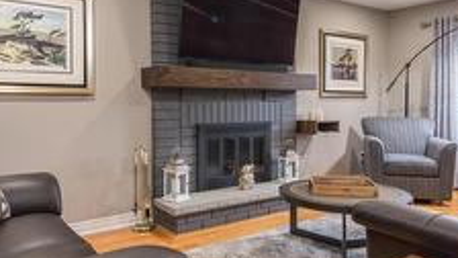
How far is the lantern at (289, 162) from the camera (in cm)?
432.0
